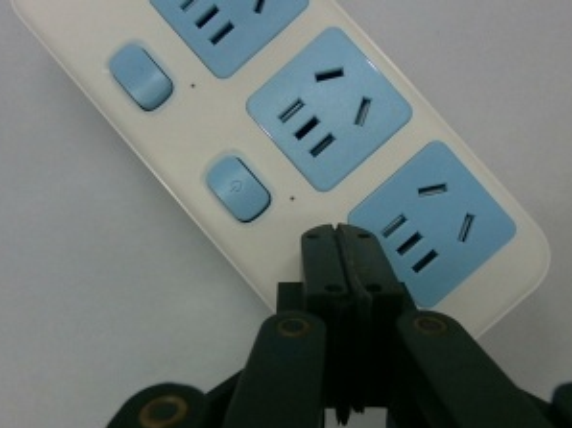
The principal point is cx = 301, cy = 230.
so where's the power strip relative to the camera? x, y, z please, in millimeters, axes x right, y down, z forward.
(-8, -31, 115)

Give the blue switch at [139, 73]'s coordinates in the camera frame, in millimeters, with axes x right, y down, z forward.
(-45, -44, 116)

